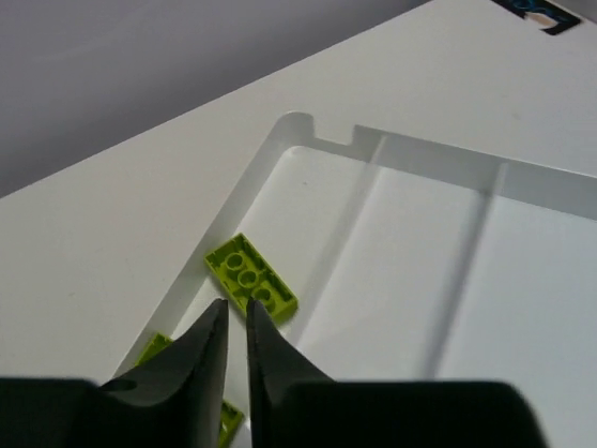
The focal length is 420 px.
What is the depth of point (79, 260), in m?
0.332
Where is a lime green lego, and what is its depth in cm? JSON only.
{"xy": [246, 275], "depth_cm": 27.5}
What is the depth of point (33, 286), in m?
0.327
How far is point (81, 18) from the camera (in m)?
0.339
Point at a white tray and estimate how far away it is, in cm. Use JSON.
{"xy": [433, 259], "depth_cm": 27.9}
